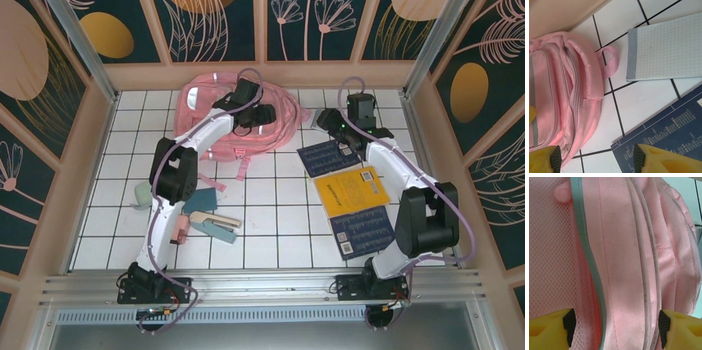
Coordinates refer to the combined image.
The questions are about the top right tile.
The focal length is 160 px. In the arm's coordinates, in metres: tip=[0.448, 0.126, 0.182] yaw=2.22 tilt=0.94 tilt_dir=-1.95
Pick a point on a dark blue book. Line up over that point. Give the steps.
Dark blue book: pixel (680, 133)
Spot straight below the gripper: (662, 146)
Offset right in the picture: about 0.025 m
Offset up in the picture: about 0.016 m
Picture right, in the arm's axes = (cos(yaw), sin(yaw)) = (cos(2.22), sin(2.22)) = (-0.605, 0.797)
Picture up, in the arm's axes = (-sin(yaw), cos(yaw)) = (-0.797, -0.605)
Move = offset right * picture right + offset up * picture up = 0.025 * (-0.605, 0.797) + 0.016 * (-0.797, -0.605) = (-0.028, 0.010) m
New position = tip + move = (0.448, 0.126) + (-0.028, 0.010) = (0.420, 0.136) m
Length of the move = sqrt((-0.028)^2 + 0.010^2) = 0.030 m
Lined up to begin with (within 0.02 m)? 0.030 >= 0.02, so no
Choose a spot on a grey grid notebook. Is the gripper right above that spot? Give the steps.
Grey grid notebook: pixel (676, 47)
Spot straight below the gripper: (662, 146)
Offset right in the picture: about 0.040 m
Offset up in the picture: about 0.144 m
Picture right, in the arm's axes = (cos(yaw), sin(yaw)) = (cos(2.22), sin(2.22)) = (-0.605, 0.797)
Picture up, in the arm's axes = (-sin(yaw), cos(yaw)) = (-0.797, -0.605)
Move = offset right * picture right + offset up * picture up = 0.040 * (-0.605, 0.797) + 0.144 * (-0.797, -0.605) = (-0.139, -0.055) m
New position = tip + move = (0.448, 0.126) + (-0.139, -0.055) = (0.309, 0.071) m
Length of the move = sqrt((-0.139)^2 + (-0.055)^2) = 0.149 m
Lined up (within 0.02 m)? 0.149 >= 0.02, so no
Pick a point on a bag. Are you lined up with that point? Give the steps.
Bag: pixel (546, 90)
Spot straight below the gripper: (662, 146)
Offset right in the picture: about -0.194 m
Offset up in the picture: about 0.111 m
Picture right, in the arm's axes = (cos(yaw), sin(yaw)) = (cos(2.22), sin(2.22)) = (-0.605, 0.797)
Picture up, in the arm's axes = (-sin(yaw), cos(yaw)) = (-0.797, -0.605)
Move = offset right * picture right + offset up * picture up = -0.194 * (-0.605, 0.797) + 0.111 * (-0.797, -0.605) = (0.029, -0.222) m
New position = tip + move = (0.448, 0.126) + (0.029, -0.222) = (0.477, -0.096) m
Length of the move = sqrt(0.029^2 + (-0.222)^2) = 0.224 m
Lined up (within 0.02 m)? 0.224 >= 0.02, so no
